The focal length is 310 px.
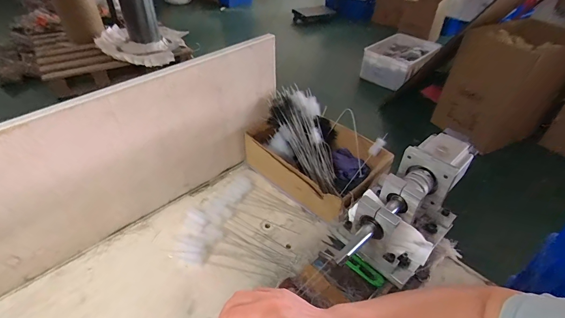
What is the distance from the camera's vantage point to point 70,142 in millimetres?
471

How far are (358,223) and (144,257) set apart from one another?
0.390 m

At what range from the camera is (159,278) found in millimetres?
545

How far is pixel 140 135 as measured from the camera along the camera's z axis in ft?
1.817

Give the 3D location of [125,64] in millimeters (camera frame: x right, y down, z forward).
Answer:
(-1244, -750, 2489)

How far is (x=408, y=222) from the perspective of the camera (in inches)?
19.25

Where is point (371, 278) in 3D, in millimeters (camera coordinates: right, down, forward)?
(141, 190, 500)

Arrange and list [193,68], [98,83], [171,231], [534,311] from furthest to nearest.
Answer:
[98,83]
[171,231]
[193,68]
[534,311]

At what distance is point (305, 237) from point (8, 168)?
0.479 m

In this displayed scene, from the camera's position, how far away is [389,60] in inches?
95.49

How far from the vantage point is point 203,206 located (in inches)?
25.42

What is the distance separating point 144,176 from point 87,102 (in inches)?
7.13

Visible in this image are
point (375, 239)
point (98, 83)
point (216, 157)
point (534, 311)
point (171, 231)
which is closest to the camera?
point (534, 311)

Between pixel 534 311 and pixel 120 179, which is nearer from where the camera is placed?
pixel 534 311

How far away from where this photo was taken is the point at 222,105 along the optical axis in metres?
0.644

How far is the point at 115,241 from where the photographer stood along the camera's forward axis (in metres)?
0.595

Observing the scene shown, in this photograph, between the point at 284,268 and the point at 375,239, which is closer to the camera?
the point at 375,239

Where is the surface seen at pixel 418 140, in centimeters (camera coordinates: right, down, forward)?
(113.0, -15.5, 259.9)

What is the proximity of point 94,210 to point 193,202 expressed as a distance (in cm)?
17.9

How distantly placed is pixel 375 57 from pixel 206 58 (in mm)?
2240

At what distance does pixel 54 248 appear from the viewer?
0.535 m

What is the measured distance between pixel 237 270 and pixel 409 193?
0.320m

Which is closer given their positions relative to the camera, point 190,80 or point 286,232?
point 190,80
